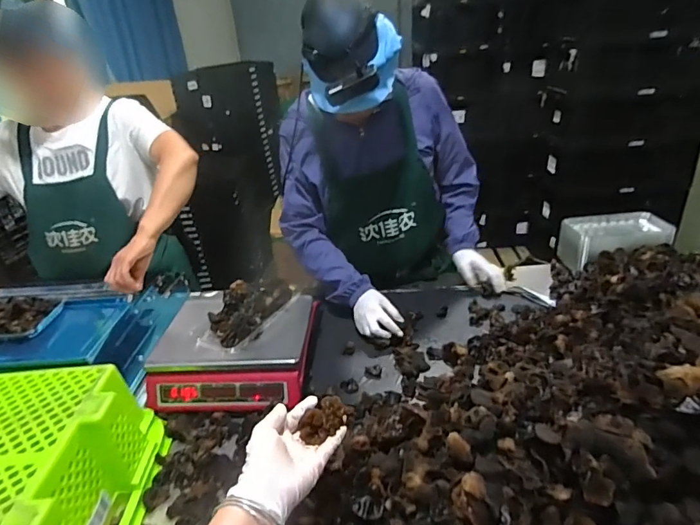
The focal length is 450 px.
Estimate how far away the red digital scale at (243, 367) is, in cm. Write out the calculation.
Edges: (147, 360), (309, 360)
True size: about 33.2 cm
Size in the image = 309 - 147 = 162 px
Distance = focal length * true size / size in the image = 450 * 33.2 / 162 = 92.2 cm
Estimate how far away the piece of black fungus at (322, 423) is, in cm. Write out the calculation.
Edges: (301, 439), (343, 403)
True size: about 6.2 cm
Size in the image = sqrt((343 - 301)^2 + (439 - 403)^2) = 55 px
Distance = focal length * true size / size in the image = 450 * 6.2 / 55 = 50.7 cm
